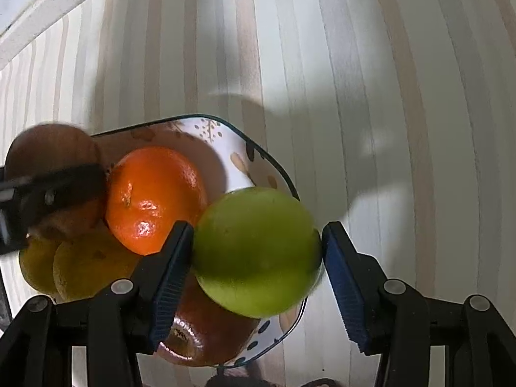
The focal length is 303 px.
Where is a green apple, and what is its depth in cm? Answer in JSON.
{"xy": [257, 252], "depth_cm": 9.3}
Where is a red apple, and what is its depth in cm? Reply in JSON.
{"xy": [205, 332], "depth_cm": 12.1}
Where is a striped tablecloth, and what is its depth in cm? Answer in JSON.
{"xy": [406, 63], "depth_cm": 15.7}
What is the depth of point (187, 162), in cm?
16.5
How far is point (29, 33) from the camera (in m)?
0.30
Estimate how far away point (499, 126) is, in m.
0.13
